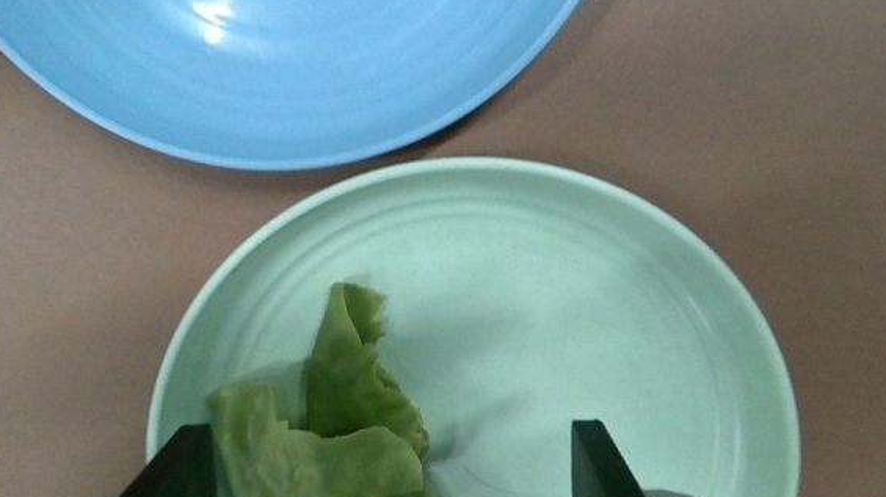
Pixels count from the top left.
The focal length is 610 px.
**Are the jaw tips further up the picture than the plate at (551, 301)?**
no

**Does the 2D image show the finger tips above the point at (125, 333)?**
no

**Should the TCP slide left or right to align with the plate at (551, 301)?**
right

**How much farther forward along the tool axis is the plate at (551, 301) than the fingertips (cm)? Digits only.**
3.1

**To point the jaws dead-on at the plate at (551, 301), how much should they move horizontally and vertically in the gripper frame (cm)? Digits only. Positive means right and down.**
4.8, -2.7

